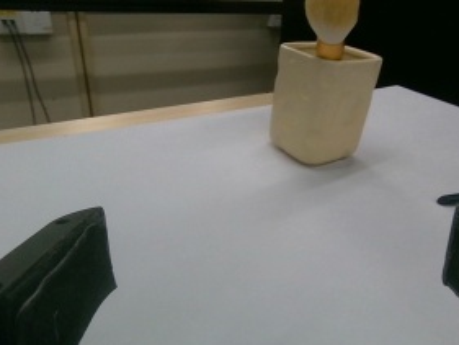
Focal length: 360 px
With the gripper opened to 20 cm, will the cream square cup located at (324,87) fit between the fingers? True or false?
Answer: True
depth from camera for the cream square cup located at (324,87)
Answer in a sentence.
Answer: I'd say 32.1 cm.
